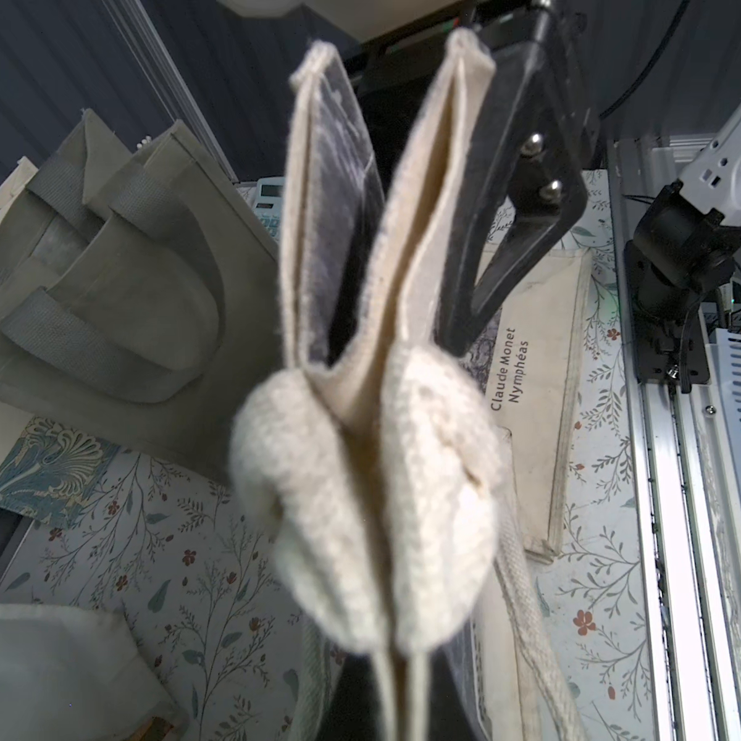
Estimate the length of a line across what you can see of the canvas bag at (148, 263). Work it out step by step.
Actual span ≈ 25.2 cm
Opposite edges: (73, 426), (202, 148)
Span in the image = √((202 − 73)² + (426 − 148)²) = 306 px
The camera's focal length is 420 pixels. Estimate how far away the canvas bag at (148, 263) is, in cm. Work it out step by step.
Depth = focal length × actual span / span in the image = 420 × 25.2 / 306 = 34.6 cm
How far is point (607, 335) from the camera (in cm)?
50.5
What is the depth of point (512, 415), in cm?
47.8
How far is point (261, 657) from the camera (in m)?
0.407
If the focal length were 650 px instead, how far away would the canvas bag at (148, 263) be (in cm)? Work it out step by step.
Depth = focal length × actual span / span in the image = 650 × 25.2 / 306 = 53.5 cm
